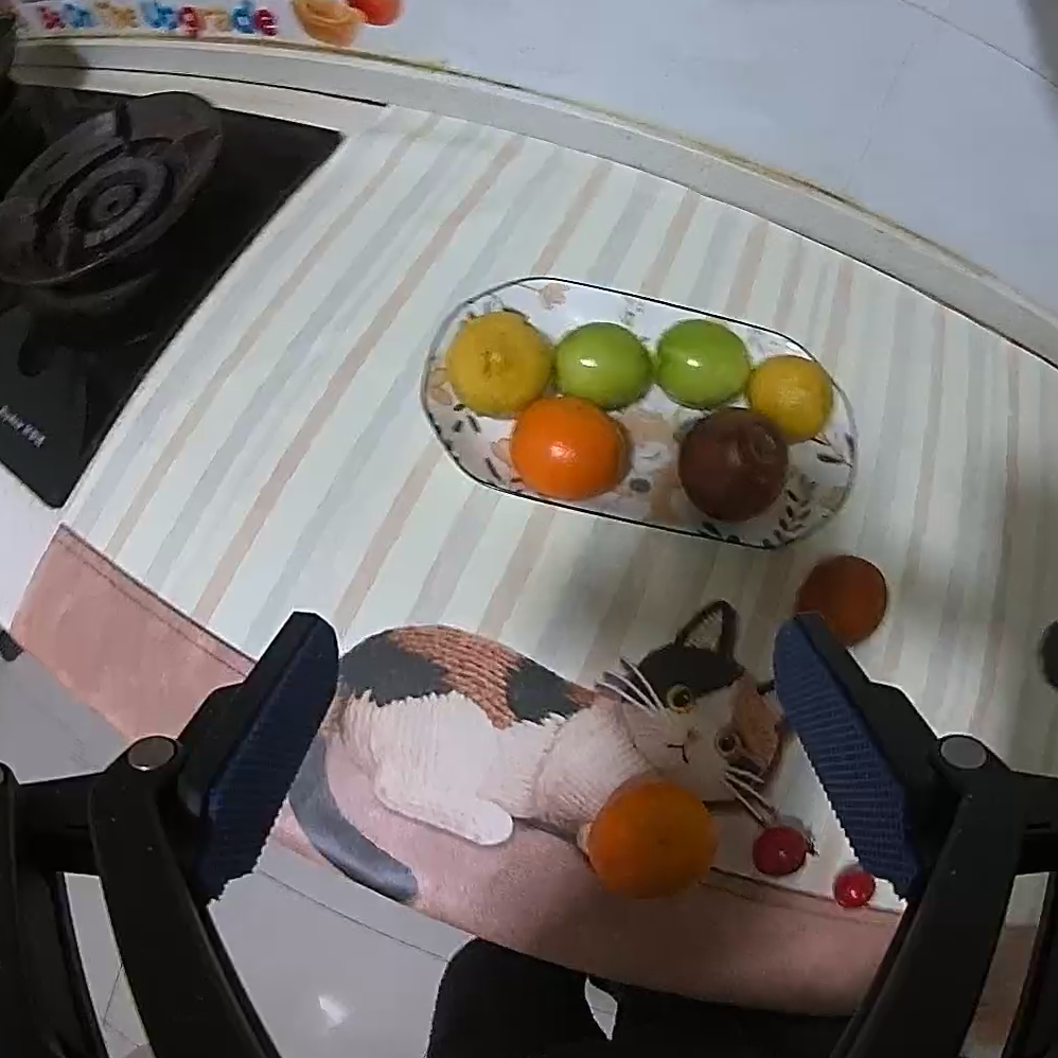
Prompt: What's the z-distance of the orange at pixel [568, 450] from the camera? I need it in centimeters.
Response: 34.5 centimetres.

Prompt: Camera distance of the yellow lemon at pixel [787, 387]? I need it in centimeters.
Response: 37.3 centimetres.

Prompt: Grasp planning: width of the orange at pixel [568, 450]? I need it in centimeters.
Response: 6.4 centimetres.

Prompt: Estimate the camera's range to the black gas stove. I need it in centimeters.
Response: 42.9 centimetres.

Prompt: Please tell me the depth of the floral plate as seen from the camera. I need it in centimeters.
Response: 43.6 centimetres.

